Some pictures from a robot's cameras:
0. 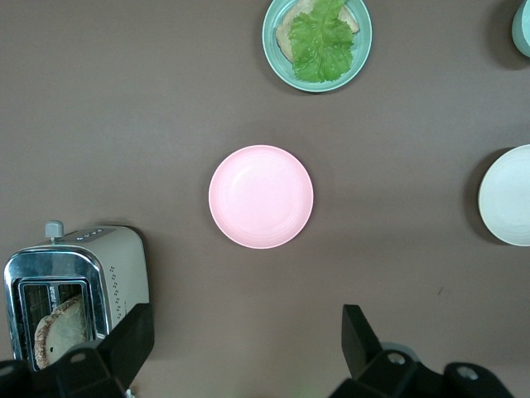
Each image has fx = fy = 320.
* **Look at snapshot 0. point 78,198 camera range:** 0.632m
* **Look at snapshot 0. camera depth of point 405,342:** 0.671m
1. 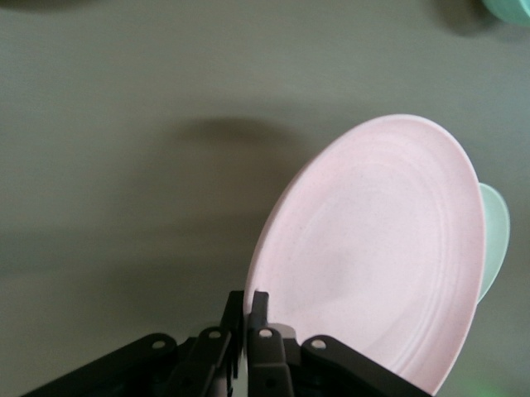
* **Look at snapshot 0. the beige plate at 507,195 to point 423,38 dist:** 0.341m
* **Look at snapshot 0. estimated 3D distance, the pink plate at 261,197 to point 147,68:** 0.324m
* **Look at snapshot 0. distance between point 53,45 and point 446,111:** 0.758m
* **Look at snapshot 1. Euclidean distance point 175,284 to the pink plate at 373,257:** 0.161m
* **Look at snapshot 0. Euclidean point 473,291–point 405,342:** 0.175m
